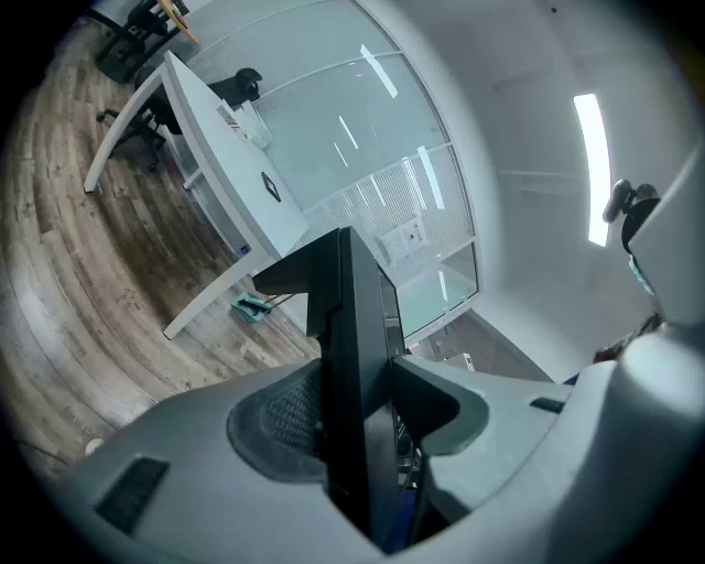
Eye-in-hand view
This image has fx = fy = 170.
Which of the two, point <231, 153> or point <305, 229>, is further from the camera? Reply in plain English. Point <305, 229> is more distant.
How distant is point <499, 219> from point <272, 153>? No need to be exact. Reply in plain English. Estimated: 2662 mm.
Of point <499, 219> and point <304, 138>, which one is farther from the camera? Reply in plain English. Point <499, 219>.
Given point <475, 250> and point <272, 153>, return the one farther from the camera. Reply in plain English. The farther one is point <475, 250>.
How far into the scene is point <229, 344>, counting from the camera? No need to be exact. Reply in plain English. Roughly 880 mm.
